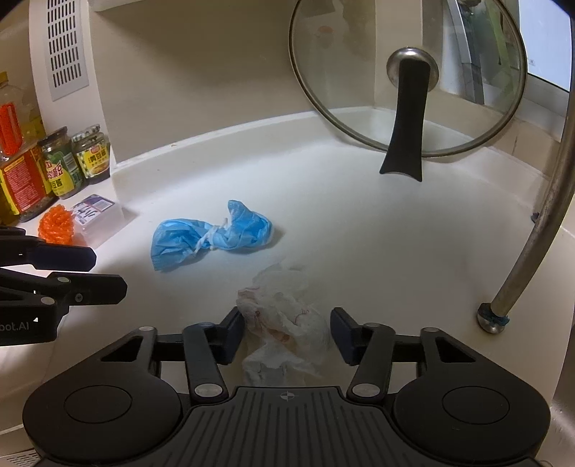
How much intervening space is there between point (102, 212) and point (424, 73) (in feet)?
1.27

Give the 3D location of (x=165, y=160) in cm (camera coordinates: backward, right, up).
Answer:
(-30.1, -14.9, 11.0)

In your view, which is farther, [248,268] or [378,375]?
[248,268]

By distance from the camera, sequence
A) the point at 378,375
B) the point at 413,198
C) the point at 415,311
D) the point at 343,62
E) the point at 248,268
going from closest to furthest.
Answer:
the point at 378,375, the point at 415,311, the point at 248,268, the point at 413,198, the point at 343,62

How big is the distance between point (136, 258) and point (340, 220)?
20.2 cm

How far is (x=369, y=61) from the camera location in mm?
396

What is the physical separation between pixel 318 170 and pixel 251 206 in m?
0.12

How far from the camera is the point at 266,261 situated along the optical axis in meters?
0.22

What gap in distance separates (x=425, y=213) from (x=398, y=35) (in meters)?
0.35

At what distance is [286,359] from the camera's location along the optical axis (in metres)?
0.12

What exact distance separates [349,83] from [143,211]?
0.39 m

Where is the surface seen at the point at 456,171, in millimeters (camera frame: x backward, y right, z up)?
(-354, 276, 124)

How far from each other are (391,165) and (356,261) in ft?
0.61

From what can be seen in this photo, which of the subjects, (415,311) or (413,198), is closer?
(415,311)

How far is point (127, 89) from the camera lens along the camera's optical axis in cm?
23.4

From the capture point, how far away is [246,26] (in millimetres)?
262

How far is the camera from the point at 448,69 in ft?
1.06

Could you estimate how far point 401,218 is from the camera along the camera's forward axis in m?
0.26

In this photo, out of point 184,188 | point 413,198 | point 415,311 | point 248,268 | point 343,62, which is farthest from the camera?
point 343,62

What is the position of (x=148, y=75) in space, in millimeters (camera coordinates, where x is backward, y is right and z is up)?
(-239, -160, 204)

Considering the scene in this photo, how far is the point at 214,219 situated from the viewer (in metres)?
0.27

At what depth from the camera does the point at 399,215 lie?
0.862ft

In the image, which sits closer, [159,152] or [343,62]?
[159,152]
